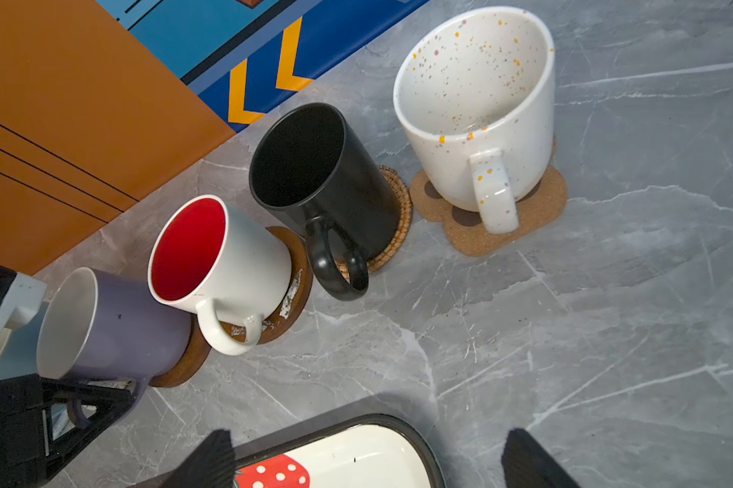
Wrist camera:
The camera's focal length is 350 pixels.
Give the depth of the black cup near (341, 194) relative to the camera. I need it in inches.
About 8.9 inches from the camera.
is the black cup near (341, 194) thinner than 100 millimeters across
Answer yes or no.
yes
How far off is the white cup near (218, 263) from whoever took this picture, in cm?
24.3 centimeters.
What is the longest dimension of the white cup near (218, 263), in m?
I'd say 0.109 meters.
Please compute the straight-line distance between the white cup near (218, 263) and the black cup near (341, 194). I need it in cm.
Somewhere around 9.9 centimeters.
